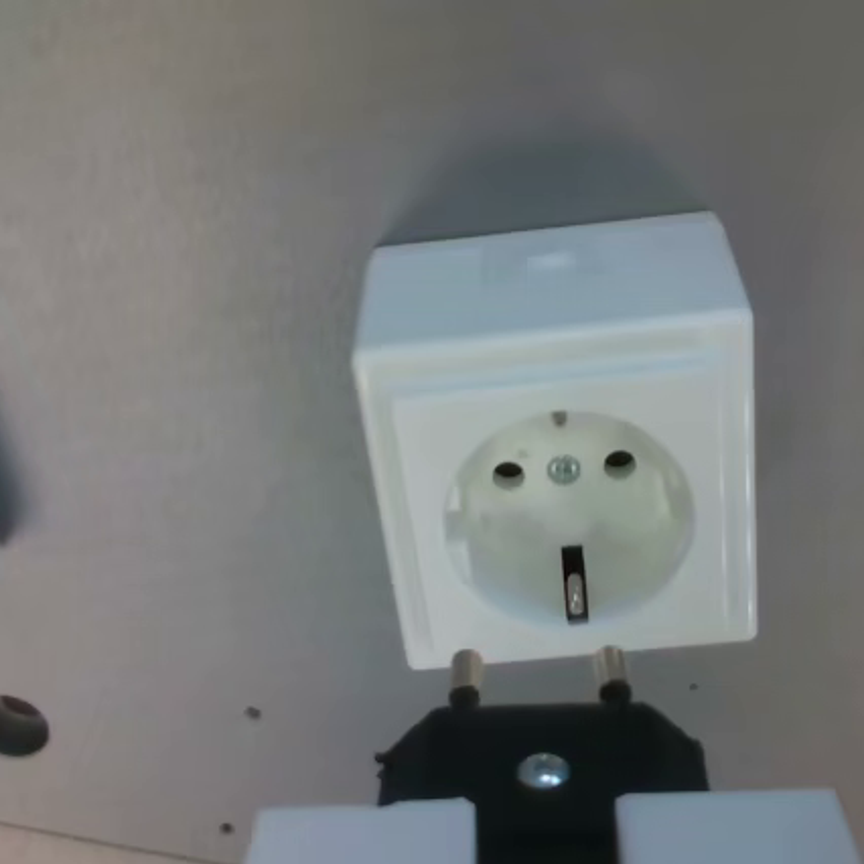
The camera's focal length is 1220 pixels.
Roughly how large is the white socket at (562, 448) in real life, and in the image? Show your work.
Actual span ≈ 7.4 cm
Edges: (543, 232), (581, 654)
Apparent span = sqrt((581 - 543)^2 + (654 - 232)^2) = 424 px
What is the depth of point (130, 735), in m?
0.281
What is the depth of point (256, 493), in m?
0.250
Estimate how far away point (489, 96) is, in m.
0.212
